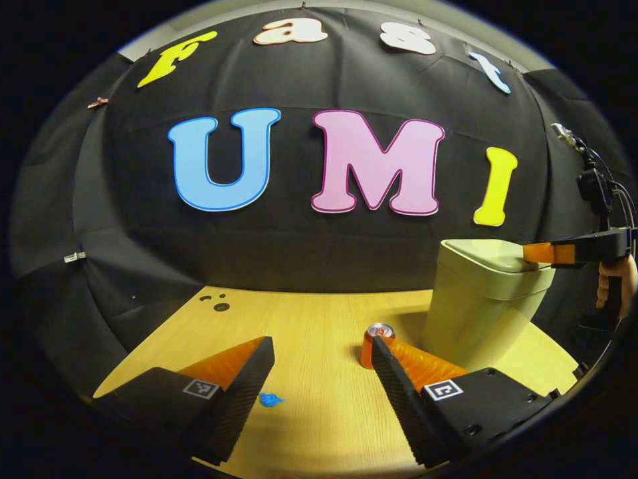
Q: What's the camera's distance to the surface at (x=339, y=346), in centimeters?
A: 44.1 centimeters.
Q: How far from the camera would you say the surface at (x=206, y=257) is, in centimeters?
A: 60.9 centimeters.
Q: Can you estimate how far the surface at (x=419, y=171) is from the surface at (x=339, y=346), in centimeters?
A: 54.4 centimeters.
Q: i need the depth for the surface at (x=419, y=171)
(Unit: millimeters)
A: 497 millimeters.
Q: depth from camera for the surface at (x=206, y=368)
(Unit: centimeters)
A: 8.8 centimeters.
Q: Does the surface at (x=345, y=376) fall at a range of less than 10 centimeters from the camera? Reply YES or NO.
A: NO.
